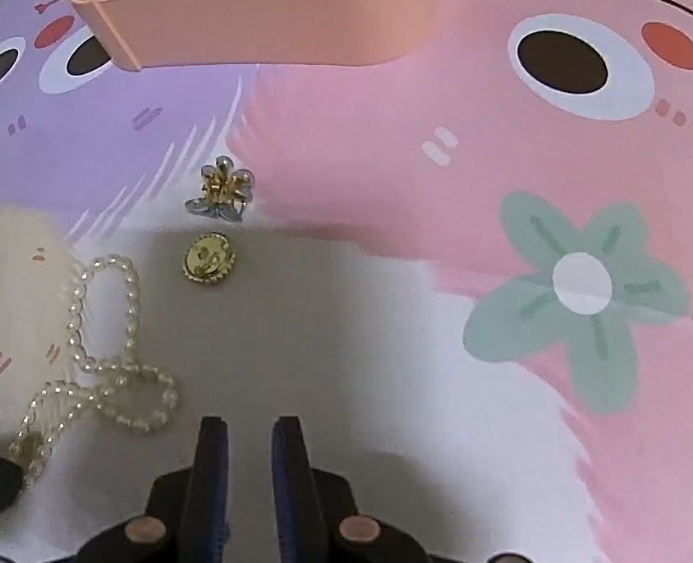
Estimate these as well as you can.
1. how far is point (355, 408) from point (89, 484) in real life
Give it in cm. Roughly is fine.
9
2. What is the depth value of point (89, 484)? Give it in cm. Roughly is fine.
14
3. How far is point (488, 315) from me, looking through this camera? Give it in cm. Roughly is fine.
15
